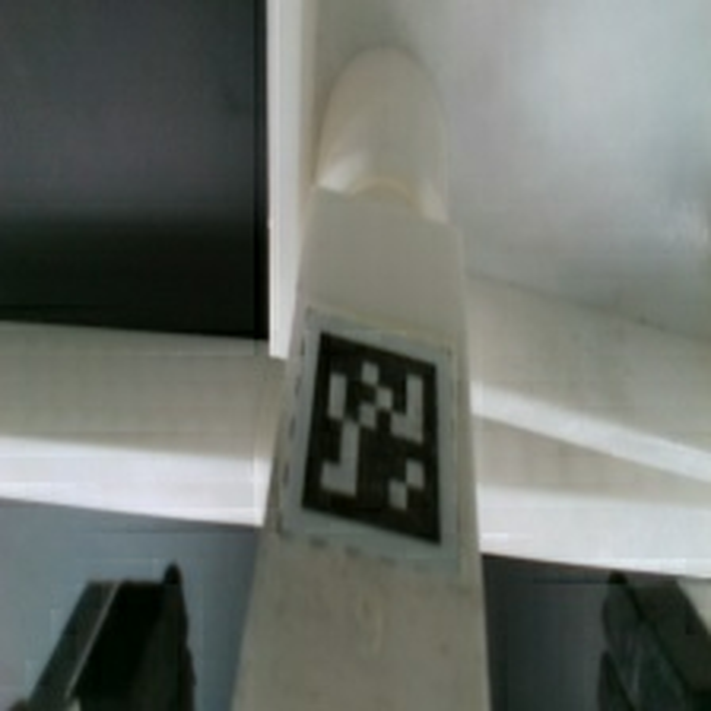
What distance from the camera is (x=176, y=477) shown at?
163mm

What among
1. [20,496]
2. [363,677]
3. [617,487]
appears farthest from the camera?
[20,496]

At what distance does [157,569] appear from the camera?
10.05 inches

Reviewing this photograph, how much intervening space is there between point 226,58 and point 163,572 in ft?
0.574

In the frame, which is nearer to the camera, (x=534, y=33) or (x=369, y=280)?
(x=369, y=280)

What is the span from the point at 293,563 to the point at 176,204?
109 mm

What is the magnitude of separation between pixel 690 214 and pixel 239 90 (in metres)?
0.123

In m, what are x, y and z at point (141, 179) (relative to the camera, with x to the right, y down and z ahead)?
(-0.067, -0.029, 0.153)

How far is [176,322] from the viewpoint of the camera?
176mm

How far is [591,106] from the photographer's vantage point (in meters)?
0.126

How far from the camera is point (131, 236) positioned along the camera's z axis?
16.2 cm

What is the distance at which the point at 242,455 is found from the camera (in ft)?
0.517

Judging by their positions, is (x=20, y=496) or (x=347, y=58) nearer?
(x=347, y=58)

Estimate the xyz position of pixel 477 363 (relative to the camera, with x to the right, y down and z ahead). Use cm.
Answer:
(3.2, 0.2, 13.7)

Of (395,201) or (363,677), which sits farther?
(395,201)

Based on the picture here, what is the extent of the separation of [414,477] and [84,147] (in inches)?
4.96

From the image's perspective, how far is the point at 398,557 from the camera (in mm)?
69

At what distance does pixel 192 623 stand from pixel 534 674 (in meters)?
0.182

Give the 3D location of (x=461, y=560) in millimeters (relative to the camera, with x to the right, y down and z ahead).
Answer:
(14, 17, 71)

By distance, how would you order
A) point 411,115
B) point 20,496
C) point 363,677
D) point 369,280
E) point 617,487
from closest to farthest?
point 363,677 → point 369,280 → point 411,115 → point 617,487 → point 20,496

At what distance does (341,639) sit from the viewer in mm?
64

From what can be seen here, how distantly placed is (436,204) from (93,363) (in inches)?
5.06

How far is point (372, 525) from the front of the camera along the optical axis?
7.1cm
